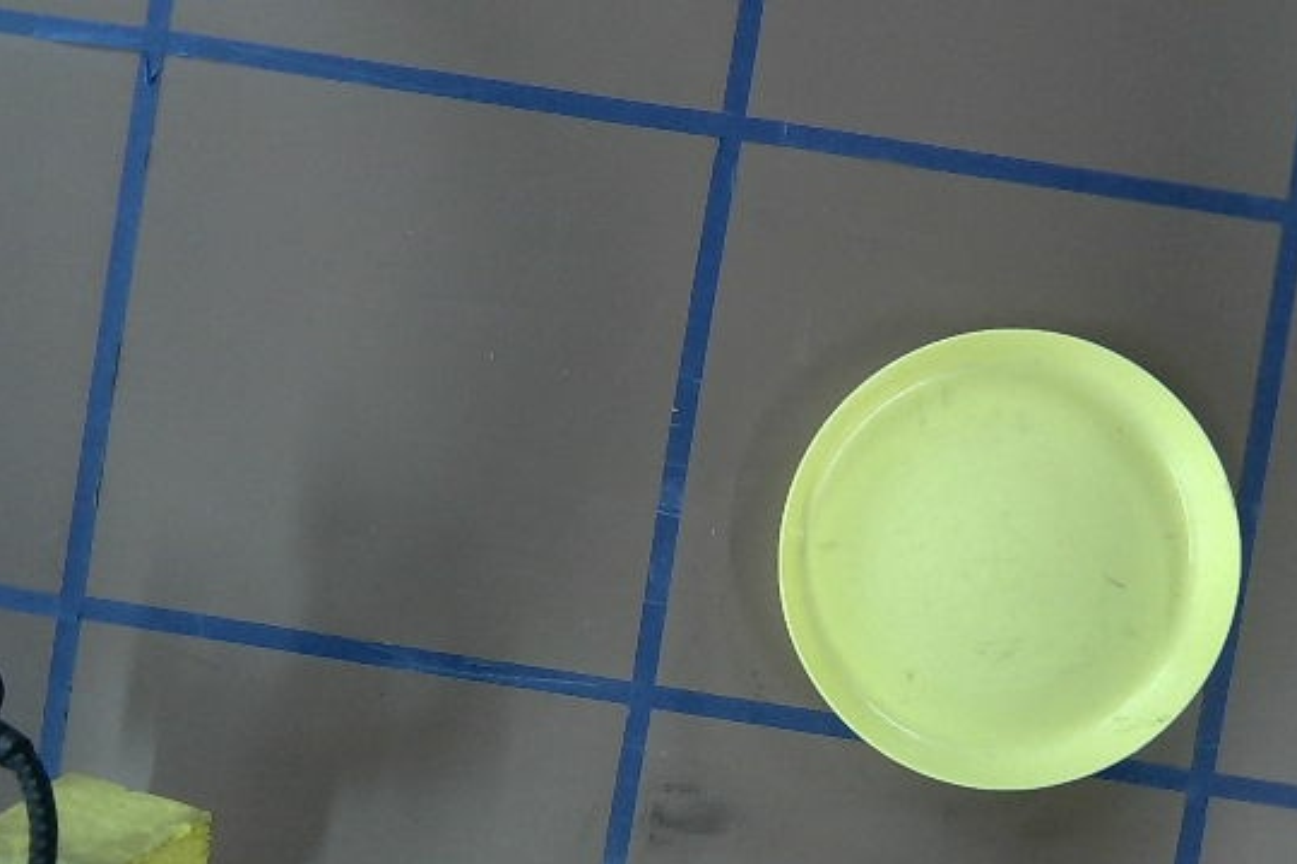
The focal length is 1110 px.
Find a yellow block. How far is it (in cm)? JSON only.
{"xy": [133, 843], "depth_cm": 37.9}
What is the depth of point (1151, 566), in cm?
45.9
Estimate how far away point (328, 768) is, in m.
0.470
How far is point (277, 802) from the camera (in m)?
0.471
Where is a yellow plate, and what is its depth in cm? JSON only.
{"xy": [1011, 564], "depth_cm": 46.1}
